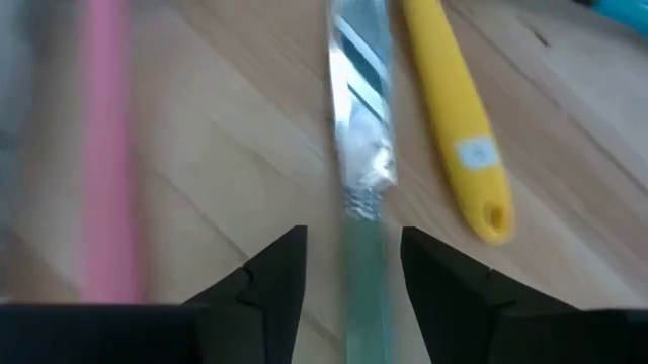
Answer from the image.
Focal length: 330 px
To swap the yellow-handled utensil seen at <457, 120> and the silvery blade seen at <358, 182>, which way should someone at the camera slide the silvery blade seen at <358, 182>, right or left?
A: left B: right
B
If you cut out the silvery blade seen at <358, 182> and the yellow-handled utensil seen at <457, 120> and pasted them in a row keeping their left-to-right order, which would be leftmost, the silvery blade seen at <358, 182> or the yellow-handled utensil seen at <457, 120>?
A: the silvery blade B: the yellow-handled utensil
A
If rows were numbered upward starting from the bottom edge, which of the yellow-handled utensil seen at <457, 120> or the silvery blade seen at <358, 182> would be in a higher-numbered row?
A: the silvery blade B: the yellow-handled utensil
B
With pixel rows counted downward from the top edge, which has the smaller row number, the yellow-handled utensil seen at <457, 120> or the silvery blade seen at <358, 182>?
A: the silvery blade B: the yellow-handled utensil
B
